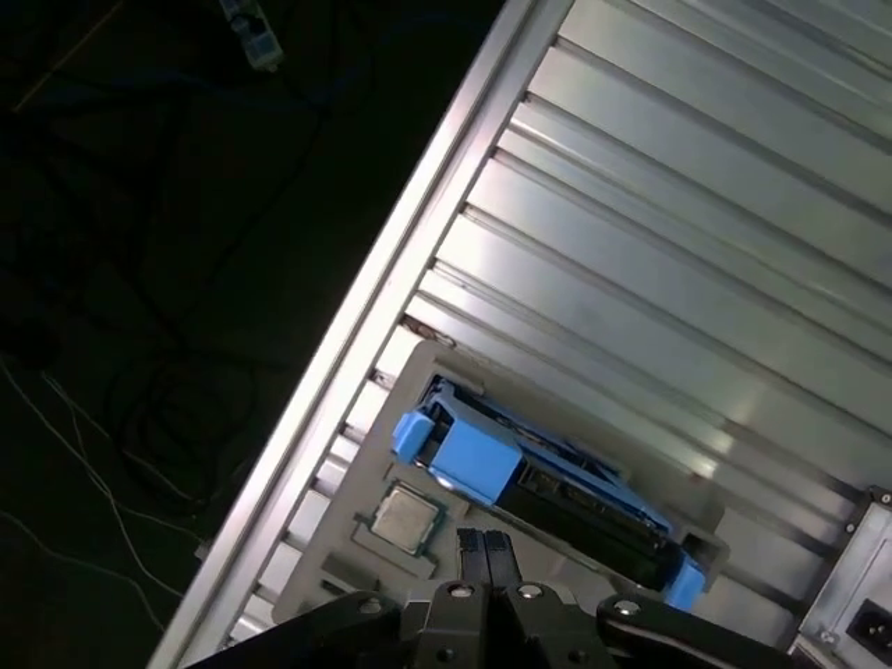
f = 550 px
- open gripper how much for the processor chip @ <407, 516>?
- The processor chip @ <407, 516>: about 3.5cm.
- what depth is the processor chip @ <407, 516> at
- It's roughly 33.1cm from the lens.
